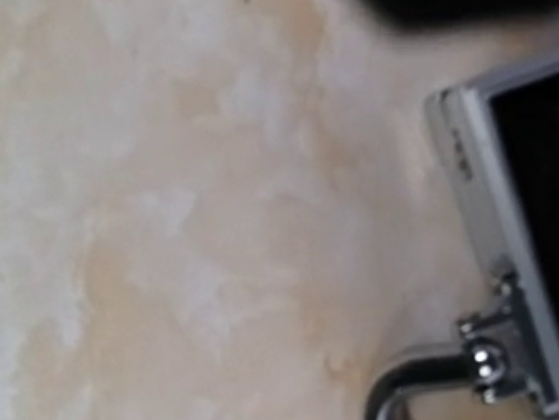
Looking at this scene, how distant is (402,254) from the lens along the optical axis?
0.196 metres

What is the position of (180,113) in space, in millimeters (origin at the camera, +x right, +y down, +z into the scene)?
(-22, -21, 191)

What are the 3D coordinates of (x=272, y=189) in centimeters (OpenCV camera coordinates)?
(-0.2, -0.5, 19.3)

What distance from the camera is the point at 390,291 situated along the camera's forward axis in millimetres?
196

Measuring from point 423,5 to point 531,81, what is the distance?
0.041 metres

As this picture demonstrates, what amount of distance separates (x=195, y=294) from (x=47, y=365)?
0.037 meters

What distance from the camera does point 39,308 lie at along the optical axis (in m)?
0.190

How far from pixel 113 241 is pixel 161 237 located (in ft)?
0.036

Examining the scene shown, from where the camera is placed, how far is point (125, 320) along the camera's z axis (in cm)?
19.2

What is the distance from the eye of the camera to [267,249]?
194 millimetres

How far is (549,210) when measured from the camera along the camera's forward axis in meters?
0.165

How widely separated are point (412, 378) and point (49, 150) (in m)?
0.094

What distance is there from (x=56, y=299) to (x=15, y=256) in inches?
0.52

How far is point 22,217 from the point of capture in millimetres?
189

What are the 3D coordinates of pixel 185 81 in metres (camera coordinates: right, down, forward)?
(-0.021, -0.029, 0.190)

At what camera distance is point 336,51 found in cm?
19.3

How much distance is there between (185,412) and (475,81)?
9.8 cm

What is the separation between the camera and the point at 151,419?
19.3cm
